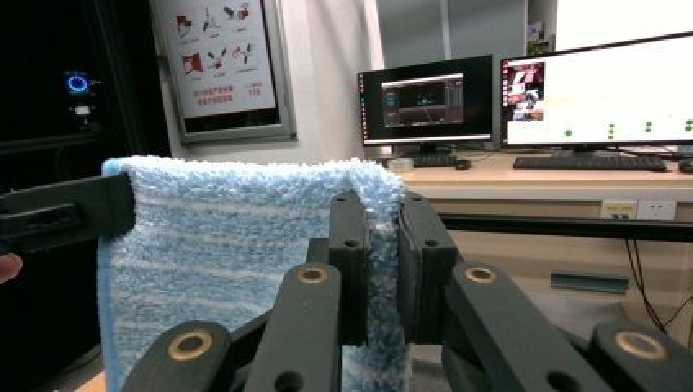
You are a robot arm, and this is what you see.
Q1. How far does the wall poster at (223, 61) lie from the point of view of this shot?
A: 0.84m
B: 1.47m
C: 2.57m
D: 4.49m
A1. B

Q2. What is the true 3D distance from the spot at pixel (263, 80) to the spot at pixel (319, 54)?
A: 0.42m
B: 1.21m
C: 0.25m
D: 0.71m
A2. C

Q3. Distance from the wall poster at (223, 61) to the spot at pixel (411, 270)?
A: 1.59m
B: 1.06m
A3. A

